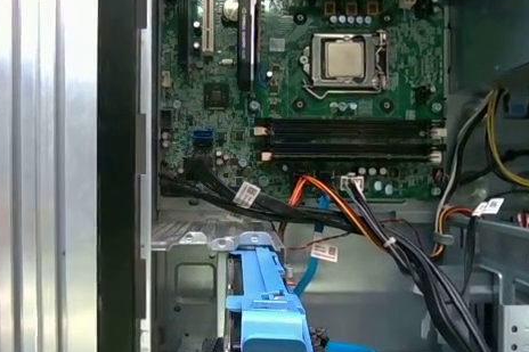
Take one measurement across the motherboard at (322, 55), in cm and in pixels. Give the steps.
Physical span: about 24.6 cm
Edge pixels: (160, 53), (446, 58)
Apparent span = sqrt((446 - 160)^2 + (58 - 53)^2) = 286 px
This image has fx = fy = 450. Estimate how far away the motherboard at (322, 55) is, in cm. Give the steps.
Depth = focal length * physical span / apparent span = 450 * 24.6 / 286 = 38.7 cm
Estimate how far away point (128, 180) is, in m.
0.231
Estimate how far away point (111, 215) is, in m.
0.230
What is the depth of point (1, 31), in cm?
40.3
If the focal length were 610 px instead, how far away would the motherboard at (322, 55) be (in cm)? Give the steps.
Depth = focal length * physical span / apparent span = 610 * 24.6 / 286 = 52.5 cm
